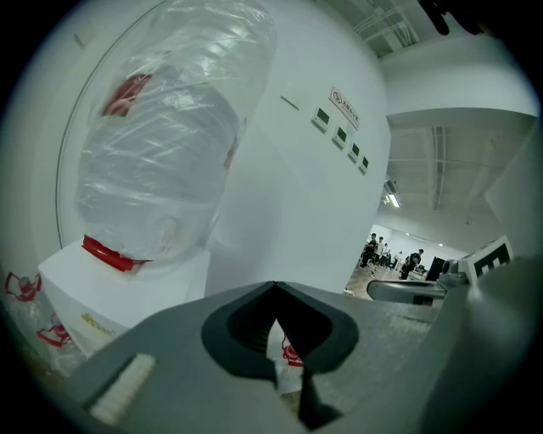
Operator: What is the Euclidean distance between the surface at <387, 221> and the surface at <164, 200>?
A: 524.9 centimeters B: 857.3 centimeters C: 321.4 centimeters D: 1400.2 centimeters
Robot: A
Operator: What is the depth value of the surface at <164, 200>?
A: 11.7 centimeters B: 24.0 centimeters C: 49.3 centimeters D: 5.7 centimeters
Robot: A
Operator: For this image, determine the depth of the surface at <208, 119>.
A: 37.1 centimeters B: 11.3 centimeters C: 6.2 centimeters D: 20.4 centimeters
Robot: B
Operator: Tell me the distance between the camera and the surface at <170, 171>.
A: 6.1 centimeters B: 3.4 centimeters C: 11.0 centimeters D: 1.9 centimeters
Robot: C
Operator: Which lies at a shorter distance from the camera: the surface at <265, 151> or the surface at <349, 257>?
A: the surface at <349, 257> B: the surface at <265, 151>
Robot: B
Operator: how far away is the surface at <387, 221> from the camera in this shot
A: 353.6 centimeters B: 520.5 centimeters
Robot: A
